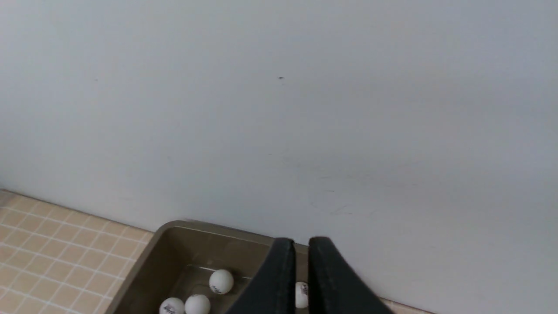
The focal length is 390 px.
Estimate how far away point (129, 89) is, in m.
0.49
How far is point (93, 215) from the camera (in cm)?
88.0
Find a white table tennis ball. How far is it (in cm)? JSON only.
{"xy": [221, 280], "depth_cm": 65.7}
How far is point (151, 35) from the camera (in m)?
0.41
